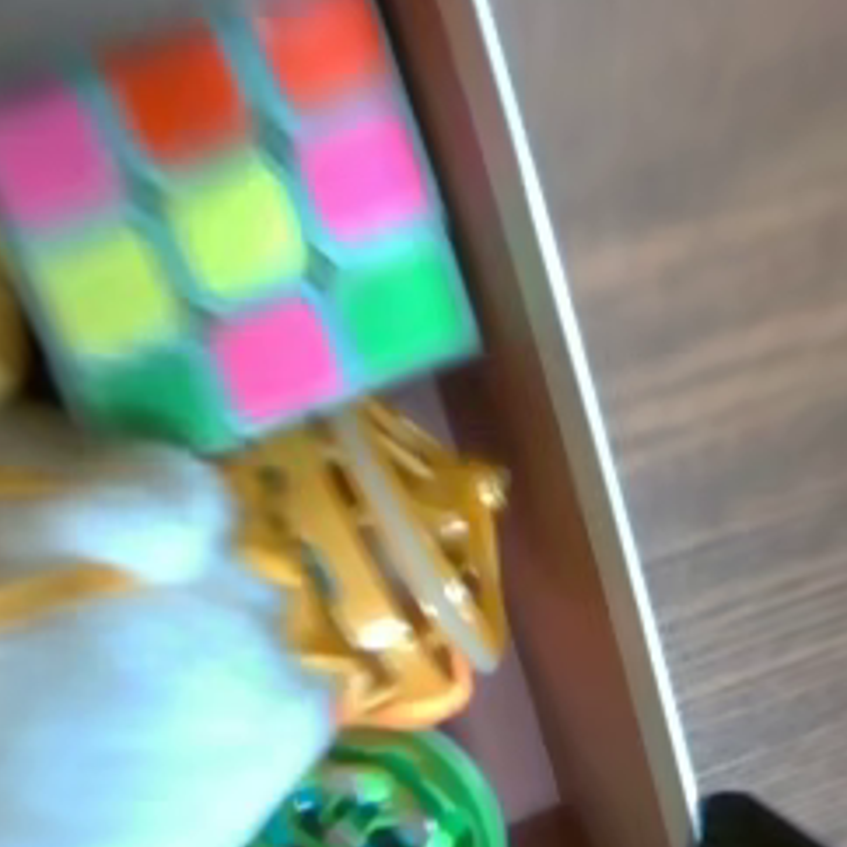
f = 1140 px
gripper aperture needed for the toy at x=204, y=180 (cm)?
5.6 cm
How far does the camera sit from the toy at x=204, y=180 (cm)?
14.9 cm
